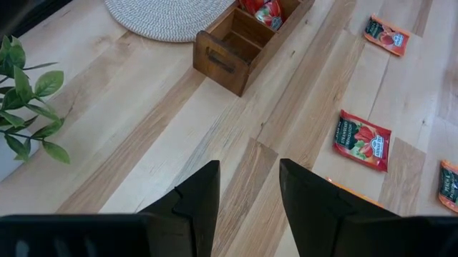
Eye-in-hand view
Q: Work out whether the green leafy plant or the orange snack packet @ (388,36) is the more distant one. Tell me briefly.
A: The orange snack packet.
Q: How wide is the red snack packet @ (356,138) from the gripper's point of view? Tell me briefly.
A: Maybe 74 mm.
